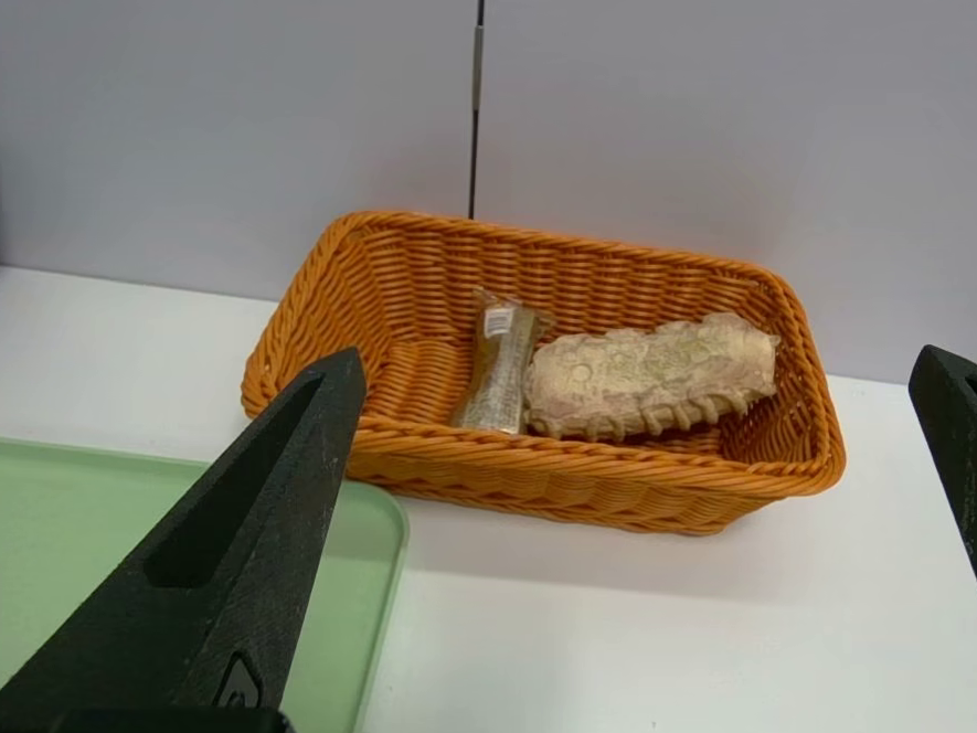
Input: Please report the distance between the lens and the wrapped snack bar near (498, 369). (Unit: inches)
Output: 16.3in
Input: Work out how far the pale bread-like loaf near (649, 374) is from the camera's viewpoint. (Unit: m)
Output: 0.416m
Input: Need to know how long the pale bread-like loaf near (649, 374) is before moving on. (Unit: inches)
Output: 5.7in
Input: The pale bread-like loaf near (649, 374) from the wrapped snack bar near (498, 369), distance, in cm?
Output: 8.7cm
